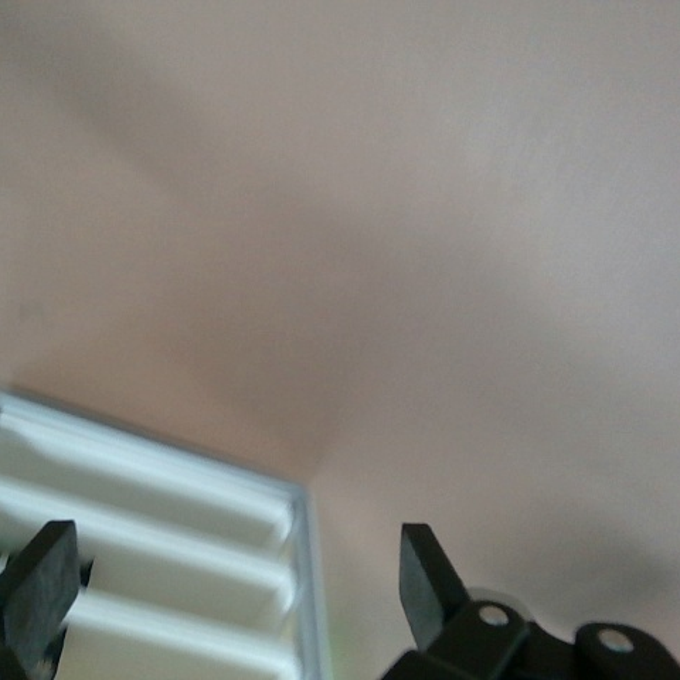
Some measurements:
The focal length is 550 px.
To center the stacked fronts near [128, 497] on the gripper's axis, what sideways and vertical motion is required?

Left 4.5 in and down 3.6 in.

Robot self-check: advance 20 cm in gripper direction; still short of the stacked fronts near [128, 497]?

Yes.

